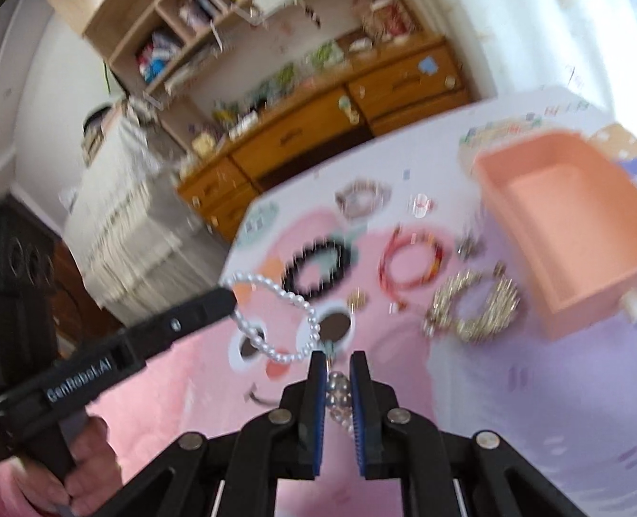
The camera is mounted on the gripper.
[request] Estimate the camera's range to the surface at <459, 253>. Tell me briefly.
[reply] Roughly 24.2cm from the viewpoint.
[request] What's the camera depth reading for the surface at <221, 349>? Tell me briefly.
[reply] Around 36.1cm.
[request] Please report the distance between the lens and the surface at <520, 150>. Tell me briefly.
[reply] Approximately 22.4cm.
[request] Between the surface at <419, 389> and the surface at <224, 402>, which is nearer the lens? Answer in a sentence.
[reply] I'd say the surface at <419, 389>.
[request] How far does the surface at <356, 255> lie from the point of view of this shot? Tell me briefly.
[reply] Maybe 32.3cm.
